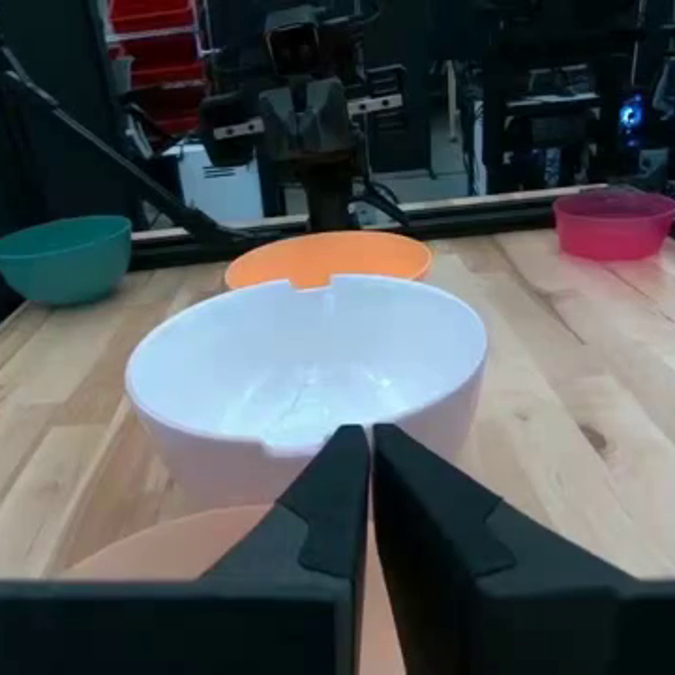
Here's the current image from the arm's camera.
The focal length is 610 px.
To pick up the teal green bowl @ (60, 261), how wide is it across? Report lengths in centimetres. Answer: Approximately 12.8 centimetres
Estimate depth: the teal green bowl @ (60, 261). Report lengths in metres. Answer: Approximately 0.607 metres
